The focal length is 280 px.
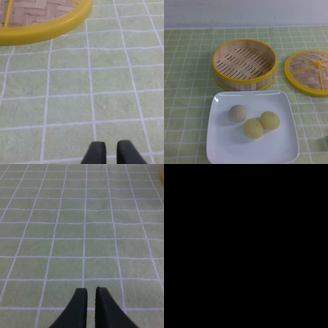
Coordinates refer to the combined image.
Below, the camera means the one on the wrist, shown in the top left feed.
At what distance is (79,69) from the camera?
1.099ft

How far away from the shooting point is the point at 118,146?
109 mm

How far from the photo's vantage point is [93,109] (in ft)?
0.940

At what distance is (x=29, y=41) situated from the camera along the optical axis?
1.237 ft

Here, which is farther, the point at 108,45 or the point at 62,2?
the point at 62,2

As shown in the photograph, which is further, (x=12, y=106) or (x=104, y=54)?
(x=104, y=54)

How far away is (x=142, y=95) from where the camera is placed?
29.8 cm

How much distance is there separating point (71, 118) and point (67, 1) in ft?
0.691

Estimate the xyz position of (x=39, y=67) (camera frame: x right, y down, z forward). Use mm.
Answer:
(-52, -17, 341)

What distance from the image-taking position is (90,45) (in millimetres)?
372

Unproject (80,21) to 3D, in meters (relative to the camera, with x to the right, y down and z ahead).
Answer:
(-0.002, -0.088, 0.410)

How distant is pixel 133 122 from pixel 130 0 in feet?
0.851

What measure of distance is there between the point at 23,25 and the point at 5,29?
0.023 m

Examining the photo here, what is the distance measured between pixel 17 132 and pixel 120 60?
0.152m

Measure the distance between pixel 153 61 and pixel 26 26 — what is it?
17.5 centimetres

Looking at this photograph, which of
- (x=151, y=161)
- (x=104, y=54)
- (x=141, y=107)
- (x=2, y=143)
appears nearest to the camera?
(x=151, y=161)

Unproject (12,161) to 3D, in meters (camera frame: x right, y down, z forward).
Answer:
(-0.061, 0.070, 0.247)

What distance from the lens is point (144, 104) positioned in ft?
0.946

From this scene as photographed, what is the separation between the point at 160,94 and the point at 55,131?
119mm

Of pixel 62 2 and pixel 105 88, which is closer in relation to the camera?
pixel 105 88

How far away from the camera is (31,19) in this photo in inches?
15.29

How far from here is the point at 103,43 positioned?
372 mm

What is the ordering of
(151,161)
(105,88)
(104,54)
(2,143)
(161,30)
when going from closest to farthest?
(151,161)
(2,143)
(105,88)
(104,54)
(161,30)
